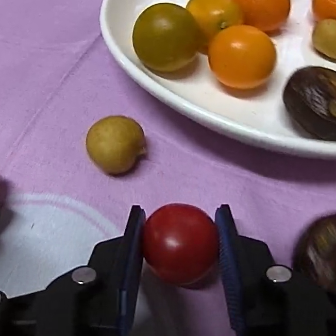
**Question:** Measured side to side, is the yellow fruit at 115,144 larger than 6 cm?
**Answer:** No.

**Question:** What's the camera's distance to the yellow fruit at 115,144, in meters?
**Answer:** About 0.14 m.

